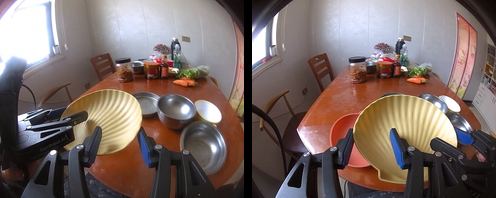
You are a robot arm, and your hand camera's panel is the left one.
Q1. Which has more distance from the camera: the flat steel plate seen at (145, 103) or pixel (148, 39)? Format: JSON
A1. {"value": "pixel (148, 39)"}

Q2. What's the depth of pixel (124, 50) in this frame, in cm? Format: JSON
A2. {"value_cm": 123.5}

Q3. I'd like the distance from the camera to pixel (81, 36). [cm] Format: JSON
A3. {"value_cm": 103.4}

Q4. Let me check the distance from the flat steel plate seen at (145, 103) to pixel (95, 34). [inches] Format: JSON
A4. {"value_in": 60.0}

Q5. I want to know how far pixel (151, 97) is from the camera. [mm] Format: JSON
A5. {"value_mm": 366}

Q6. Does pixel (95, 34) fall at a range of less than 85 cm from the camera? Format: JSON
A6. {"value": false}

